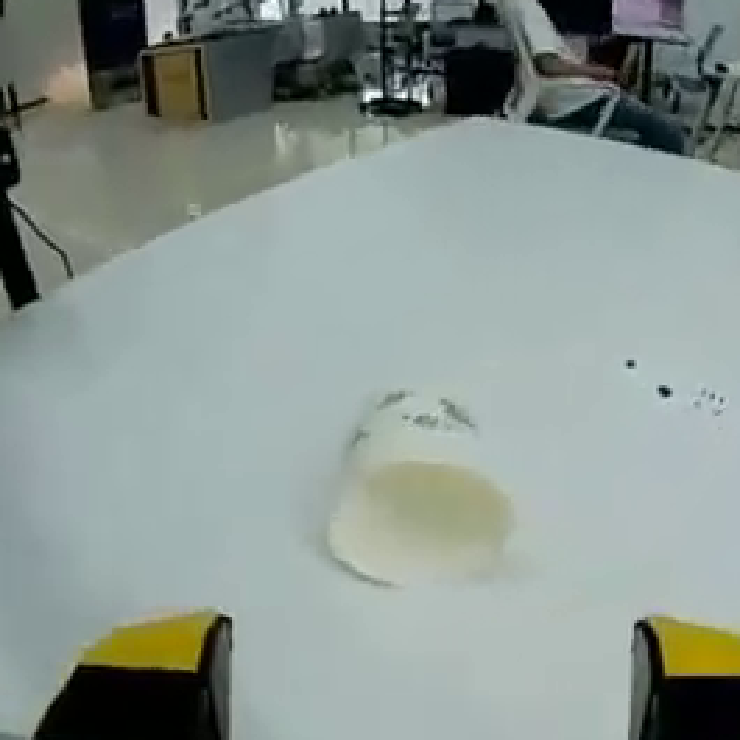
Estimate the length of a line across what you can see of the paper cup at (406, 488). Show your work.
Actual size ≈ 7.0 cm
Endpoints: (348, 473), (513, 517)
Size in the image = √((513 − 348)² + (517 − 473)²) = 171 px
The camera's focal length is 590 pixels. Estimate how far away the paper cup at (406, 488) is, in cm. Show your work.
Distance = focal length × actual size ÷ size in the image = 590 × 7.0 ÷ 171 = 24.2 cm
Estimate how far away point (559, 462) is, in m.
0.31
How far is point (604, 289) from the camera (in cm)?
47.4
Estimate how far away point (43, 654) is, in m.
0.20
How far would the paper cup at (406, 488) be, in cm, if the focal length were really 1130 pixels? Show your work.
Distance = focal length × actual size ÷ size in the image = 1130 × 7.0 ÷ 171 = 46.3 cm
